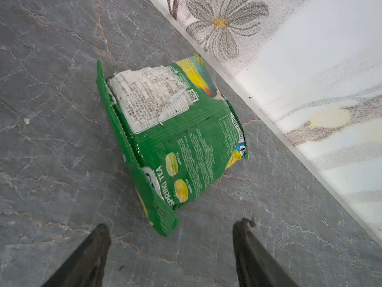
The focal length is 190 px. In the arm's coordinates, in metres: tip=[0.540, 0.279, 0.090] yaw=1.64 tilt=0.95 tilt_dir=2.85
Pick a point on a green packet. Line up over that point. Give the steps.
Green packet: at (178, 140)
Going straight down, the gripper lands at: (129, 226)
Offset right in the image ≈ 0.026 m
Offset up in the image ≈ 0.061 m
Image right, in the arm's axes = (cos(yaw), sin(yaw)) = (cos(1.64), sin(1.64)) = (-0.069, 0.998)
Image up, in the arm's axes = (-sin(yaw), cos(yaw)) = (-0.998, -0.069)
Move = offset right * image right + offset up * image up = 0.026 * (-0.069, 0.998) + 0.061 * (-0.998, -0.069) = (-0.063, 0.022) m
Target = tip + move = (0.540, 0.279) + (-0.063, 0.022) = (0.477, 0.301) m
Length of the move = sqrt((-0.063)^2 + 0.022^2) = 0.067 m
Lined up already (within 0.02 m)? 0.067 >= 0.02, so no
